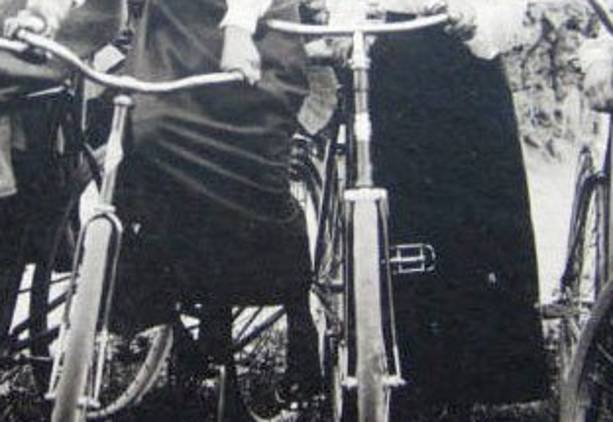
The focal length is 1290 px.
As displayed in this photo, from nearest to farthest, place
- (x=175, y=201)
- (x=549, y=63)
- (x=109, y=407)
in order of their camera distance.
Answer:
(x=175, y=201)
(x=109, y=407)
(x=549, y=63)

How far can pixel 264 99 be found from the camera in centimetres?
312

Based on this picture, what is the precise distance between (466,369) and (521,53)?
5.43 feet

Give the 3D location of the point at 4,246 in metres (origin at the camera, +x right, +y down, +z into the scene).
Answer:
(-0.74, 0.09, 3.14)

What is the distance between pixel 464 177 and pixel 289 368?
2.19ft

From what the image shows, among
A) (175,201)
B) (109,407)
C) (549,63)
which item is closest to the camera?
(175,201)

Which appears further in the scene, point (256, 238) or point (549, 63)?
point (549, 63)

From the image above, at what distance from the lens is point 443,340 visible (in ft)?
11.2

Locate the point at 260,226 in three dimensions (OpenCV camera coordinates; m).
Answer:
(-0.11, 0.04, 3.13)

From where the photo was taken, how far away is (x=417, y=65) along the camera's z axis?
3.27m

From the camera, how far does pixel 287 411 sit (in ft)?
11.9

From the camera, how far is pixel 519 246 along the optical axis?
3.41m

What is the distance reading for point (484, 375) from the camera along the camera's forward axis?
11.3 ft

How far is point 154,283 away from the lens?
10.3 feet

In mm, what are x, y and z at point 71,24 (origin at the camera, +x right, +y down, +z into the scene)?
(-579, -462, 3142)

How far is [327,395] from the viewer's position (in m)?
3.49

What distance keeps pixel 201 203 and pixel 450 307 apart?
2.46 feet

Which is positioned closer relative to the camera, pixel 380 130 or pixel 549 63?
pixel 380 130

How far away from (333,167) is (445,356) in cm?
56

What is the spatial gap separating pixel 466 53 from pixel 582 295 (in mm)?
755

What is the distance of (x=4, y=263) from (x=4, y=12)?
626 millimetres

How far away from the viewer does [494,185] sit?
336cm

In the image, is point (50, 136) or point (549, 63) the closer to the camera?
point (50, 136)
